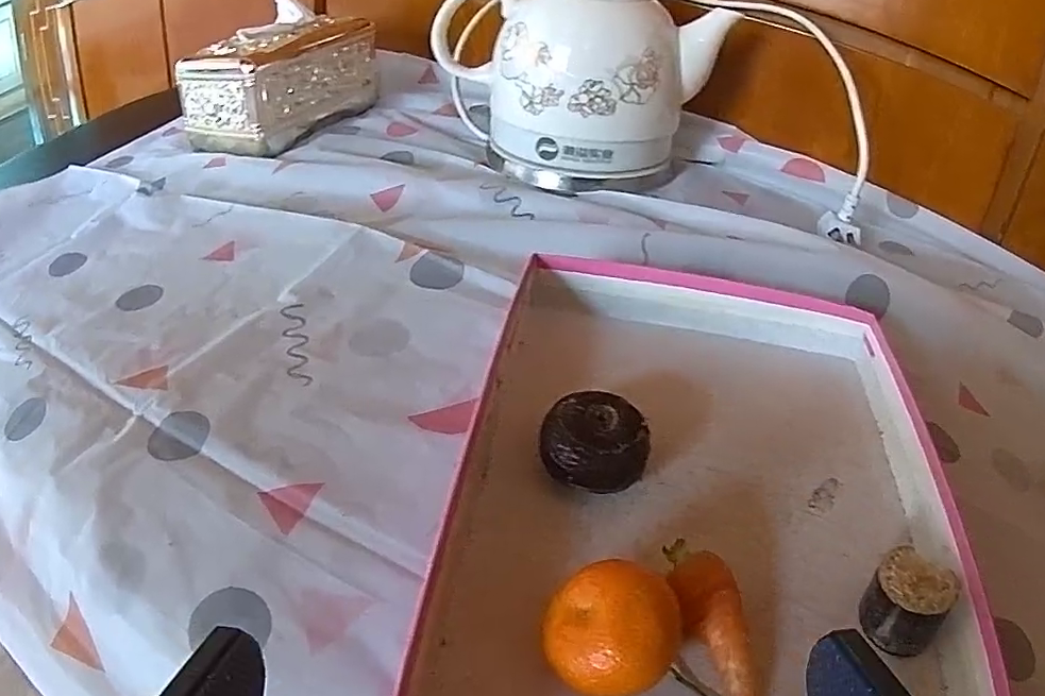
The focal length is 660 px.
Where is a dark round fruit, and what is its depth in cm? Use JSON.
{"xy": [594, 440], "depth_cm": 23.9}
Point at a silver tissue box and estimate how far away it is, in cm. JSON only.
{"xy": [258, 89], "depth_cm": 45.6}
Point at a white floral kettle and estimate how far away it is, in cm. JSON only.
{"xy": [589, 70], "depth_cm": 39.9}
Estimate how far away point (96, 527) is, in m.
0.221
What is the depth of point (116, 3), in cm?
78.5
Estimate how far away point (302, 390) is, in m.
0.286
